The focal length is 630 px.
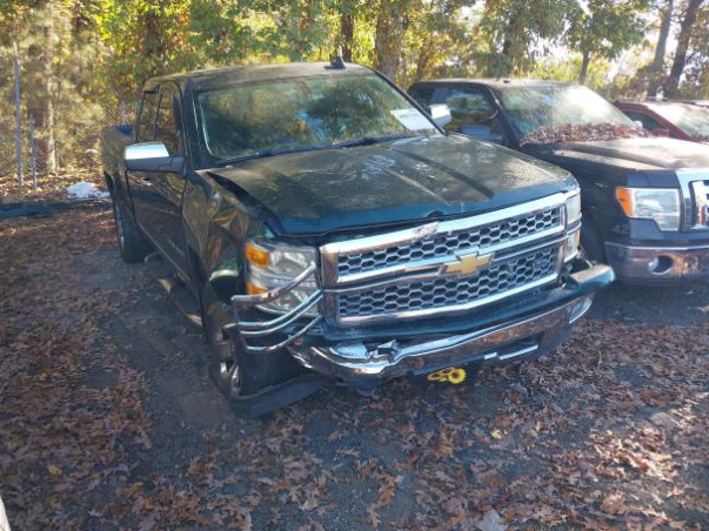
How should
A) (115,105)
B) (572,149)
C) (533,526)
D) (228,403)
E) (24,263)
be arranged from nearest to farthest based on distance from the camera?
(533,526)
(228,403)
(572,149)
(24,263)
(115,105)

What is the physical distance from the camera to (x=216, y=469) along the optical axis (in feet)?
10.9

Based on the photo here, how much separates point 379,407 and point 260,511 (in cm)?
105

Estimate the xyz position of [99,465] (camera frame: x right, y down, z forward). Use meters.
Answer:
(-1.38, 1.09, 3.39)

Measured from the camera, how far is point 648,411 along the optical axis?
381 centimetres

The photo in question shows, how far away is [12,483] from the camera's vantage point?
3.26 metres

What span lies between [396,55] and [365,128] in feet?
23.0

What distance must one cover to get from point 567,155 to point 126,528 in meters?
4.34

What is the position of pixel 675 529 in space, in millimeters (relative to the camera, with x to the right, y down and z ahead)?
(1467, 1206, 2880)

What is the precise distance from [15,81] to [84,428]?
7.54 m

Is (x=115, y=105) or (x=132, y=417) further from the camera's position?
(x=115, y=105)

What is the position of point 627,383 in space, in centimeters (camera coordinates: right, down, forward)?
(179, 77, 413)

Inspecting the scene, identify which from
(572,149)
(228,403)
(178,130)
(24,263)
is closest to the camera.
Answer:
(228,403)

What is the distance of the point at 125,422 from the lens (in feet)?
12.3

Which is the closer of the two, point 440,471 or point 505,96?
point 440,471

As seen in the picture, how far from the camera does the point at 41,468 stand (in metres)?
3.39

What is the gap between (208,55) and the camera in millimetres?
8806

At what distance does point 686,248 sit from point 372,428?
9.10ft

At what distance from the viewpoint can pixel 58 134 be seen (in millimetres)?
10532

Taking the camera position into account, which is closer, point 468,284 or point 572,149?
point 468,284

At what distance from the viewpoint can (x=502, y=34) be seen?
390 inches

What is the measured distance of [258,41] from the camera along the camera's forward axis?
812 centimetres

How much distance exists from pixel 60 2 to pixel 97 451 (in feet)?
29.8
